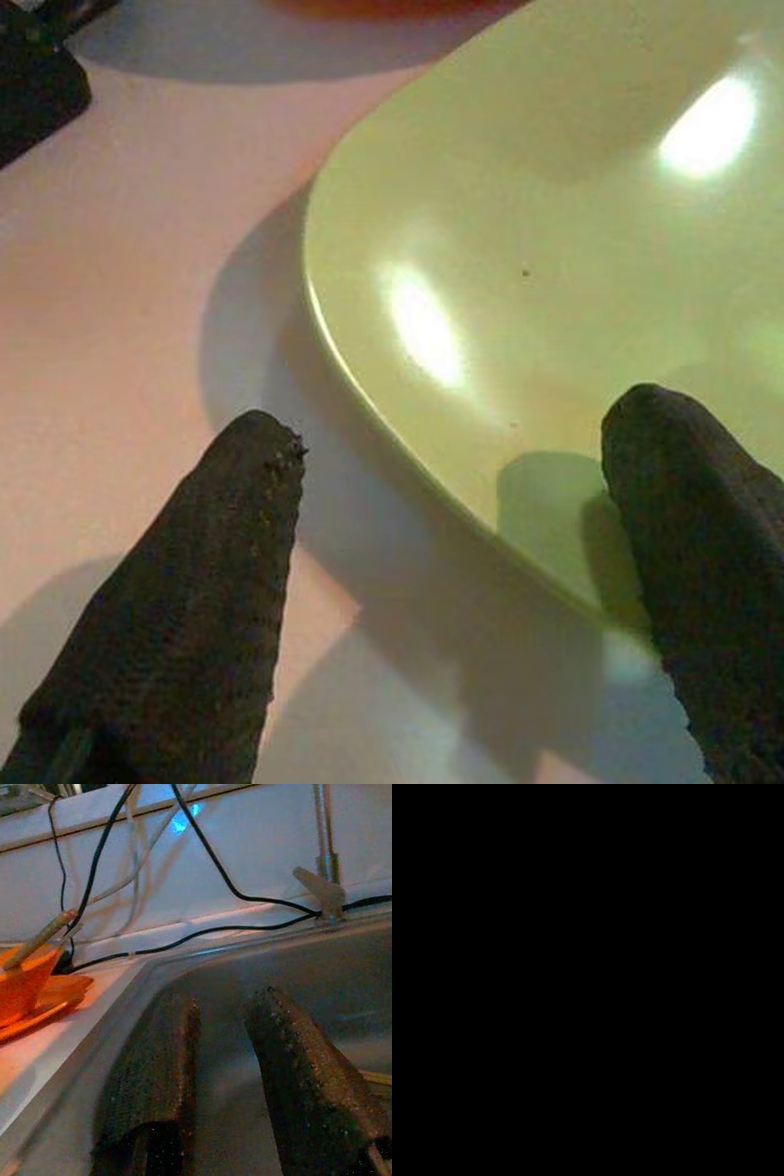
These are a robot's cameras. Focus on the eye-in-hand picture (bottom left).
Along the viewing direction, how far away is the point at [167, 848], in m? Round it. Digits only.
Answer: 0.48
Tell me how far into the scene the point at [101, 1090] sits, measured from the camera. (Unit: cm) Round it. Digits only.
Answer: 21
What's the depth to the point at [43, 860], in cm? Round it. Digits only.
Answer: 49
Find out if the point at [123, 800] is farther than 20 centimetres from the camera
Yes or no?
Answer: Yes
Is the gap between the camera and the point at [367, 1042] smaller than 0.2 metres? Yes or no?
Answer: No
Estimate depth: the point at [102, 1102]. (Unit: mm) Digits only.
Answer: 197
